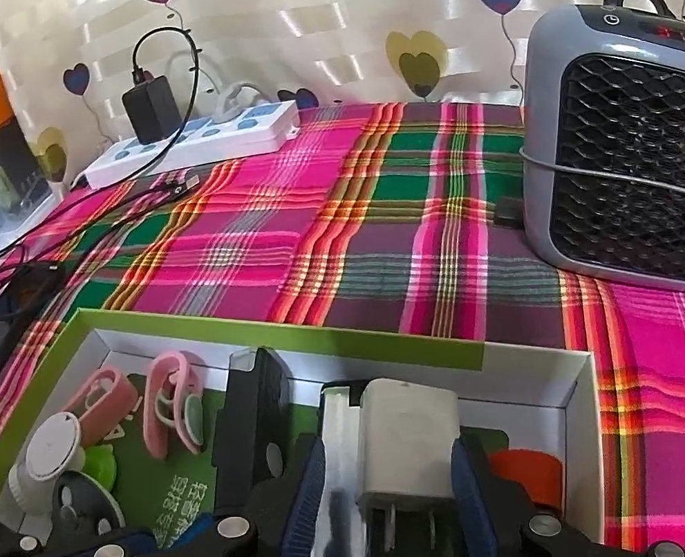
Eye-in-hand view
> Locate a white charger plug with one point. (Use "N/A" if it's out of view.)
(405,449)
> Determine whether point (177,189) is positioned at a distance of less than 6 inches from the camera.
no
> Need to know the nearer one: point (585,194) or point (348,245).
Closer: point (585,194)
